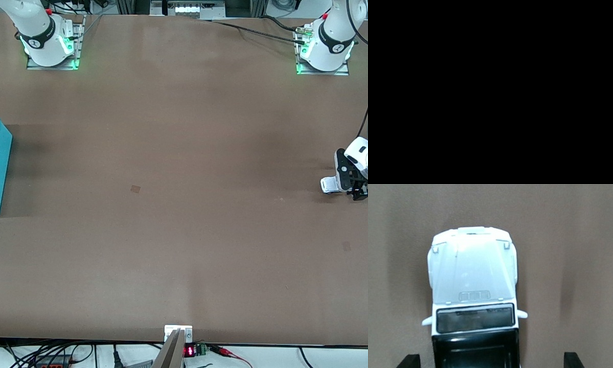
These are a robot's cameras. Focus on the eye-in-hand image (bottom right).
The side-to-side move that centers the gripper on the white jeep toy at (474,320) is 0.007 m to the left.
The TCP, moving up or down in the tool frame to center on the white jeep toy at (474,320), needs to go 0.037 m up.
